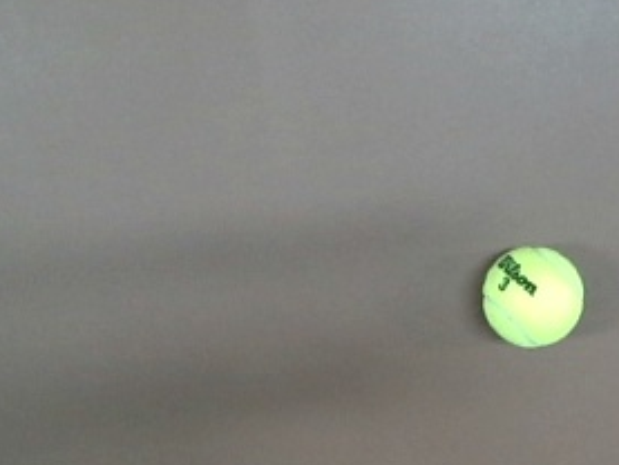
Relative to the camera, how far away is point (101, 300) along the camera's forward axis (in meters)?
0.659

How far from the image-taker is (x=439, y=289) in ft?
2.025

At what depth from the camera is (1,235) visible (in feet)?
2.174

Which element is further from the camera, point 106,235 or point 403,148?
point 106,235

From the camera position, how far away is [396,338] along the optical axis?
62.9 centimetres

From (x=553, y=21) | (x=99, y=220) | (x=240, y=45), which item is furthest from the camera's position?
(x=99, y=220)

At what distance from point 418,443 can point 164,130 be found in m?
0.292

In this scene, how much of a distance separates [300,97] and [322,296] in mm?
142

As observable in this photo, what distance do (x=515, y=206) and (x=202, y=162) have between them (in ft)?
0.728

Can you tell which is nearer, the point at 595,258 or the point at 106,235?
the point at 595,258

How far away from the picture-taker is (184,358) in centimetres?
65.8

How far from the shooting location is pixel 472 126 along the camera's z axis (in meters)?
0.592

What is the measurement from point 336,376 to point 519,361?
0.445 ft

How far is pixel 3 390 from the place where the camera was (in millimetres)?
685

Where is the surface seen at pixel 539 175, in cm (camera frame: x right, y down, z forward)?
(16.1, -4.0, 59.0)

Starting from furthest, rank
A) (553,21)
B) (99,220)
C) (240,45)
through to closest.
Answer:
(99,220) → (240,45) → (553,21)

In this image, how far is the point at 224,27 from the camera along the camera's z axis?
1.998 feet

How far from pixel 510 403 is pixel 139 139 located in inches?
12.84

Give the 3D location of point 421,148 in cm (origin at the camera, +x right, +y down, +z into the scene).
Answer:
(7.9, -5.8, 60.1)

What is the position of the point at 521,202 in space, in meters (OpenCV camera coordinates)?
(0.149, -0.021, 0.596)

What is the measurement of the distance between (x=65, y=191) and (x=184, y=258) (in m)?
0.095

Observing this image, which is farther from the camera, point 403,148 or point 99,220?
point 99,220

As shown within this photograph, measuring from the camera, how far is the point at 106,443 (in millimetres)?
681
